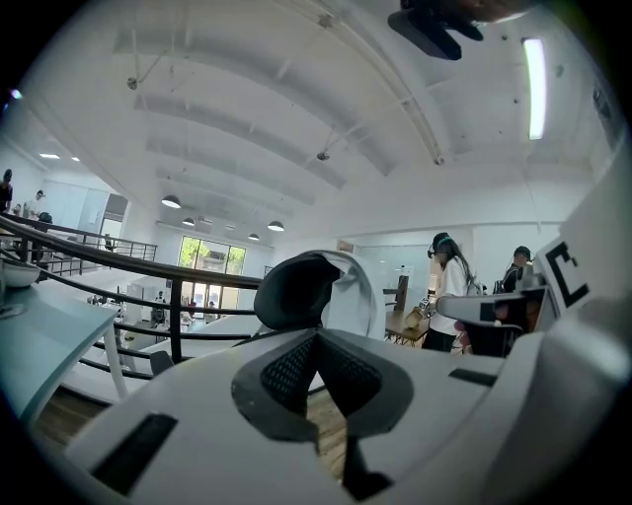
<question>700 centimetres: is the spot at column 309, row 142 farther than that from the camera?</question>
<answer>No.</answer>
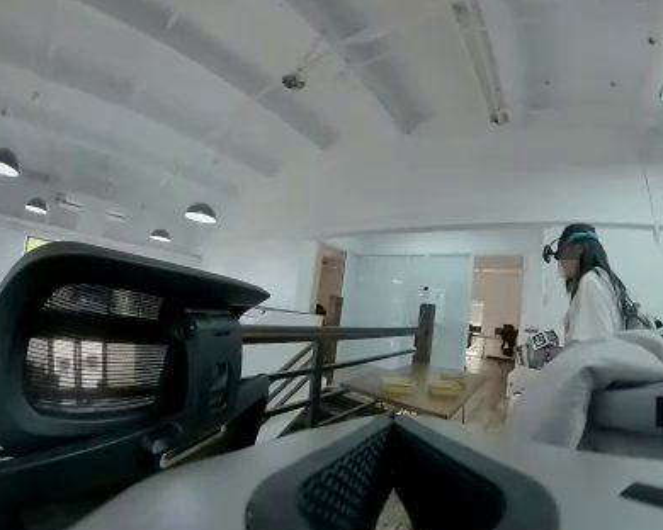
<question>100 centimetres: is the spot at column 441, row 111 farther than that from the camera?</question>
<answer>Yes.</answer>
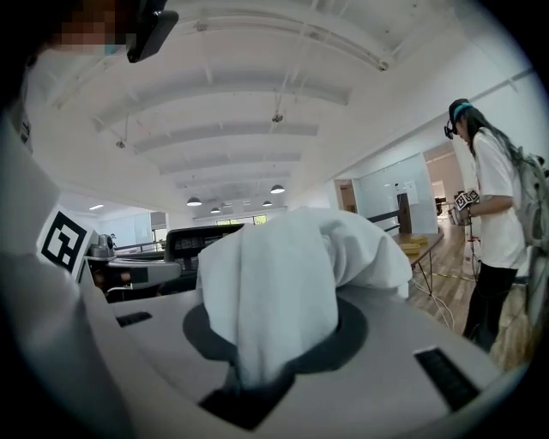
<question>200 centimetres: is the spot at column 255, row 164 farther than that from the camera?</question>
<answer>Yes.</answer>
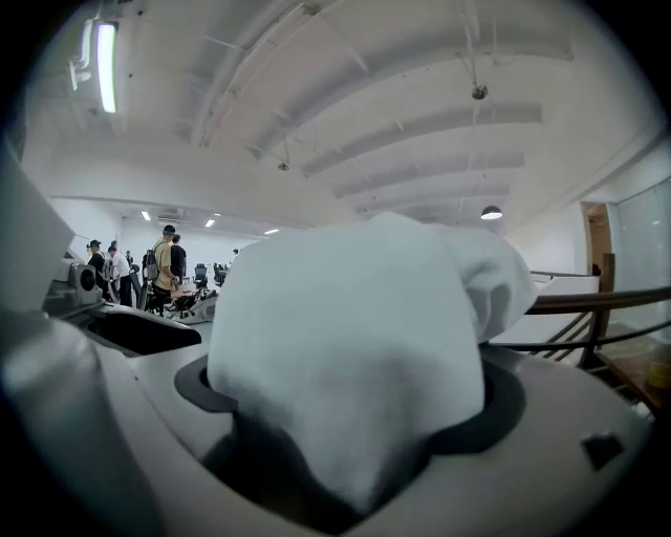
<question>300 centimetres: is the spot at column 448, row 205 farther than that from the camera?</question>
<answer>Yes.</answer>
